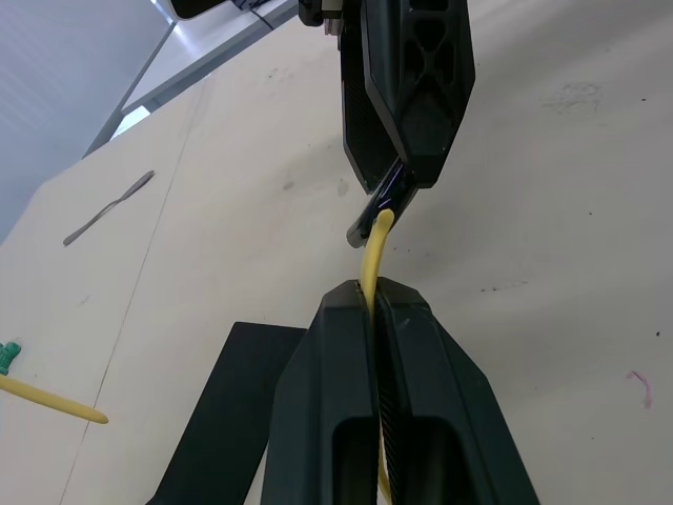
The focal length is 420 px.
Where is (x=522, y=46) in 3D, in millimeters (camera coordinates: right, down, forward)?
(125, -133, 259)

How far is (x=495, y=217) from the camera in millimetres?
193

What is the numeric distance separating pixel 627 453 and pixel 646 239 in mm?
78

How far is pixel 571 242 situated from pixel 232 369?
0.172 meters

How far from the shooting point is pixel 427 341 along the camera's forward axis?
0.230 feet

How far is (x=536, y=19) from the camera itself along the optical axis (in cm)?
26.9

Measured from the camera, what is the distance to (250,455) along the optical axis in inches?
7.25

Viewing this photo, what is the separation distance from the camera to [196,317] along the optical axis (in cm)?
27.3

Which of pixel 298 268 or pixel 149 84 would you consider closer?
pixel 298 268

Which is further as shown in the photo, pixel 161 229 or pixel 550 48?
pixel 161 229

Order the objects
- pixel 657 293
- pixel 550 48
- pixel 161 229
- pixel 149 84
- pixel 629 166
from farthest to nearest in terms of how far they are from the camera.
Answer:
1. pixel 149 84
2. pixel 161 229
3. pixel 550 48
4. pixel 629 166
5. pixel 657 293

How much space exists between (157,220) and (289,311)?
0.781 feet

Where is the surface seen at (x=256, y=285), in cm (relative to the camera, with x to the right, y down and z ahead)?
(-4.5, 2.0, 25.9)

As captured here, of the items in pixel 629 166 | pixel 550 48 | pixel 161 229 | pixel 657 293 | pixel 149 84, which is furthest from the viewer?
pixel 149 84

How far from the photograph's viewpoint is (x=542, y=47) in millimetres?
248

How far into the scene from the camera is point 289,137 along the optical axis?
358mm

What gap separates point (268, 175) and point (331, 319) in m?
0.277

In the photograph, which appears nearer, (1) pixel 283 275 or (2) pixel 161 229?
(1) pixel 283 275

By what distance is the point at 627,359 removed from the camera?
0.132 metres

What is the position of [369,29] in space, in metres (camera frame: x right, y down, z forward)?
(0.011, -0.060, 0.109)

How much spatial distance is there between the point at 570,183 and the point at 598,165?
0.046 ft

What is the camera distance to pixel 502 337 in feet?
0.519

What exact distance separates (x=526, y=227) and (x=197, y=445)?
0.607ft
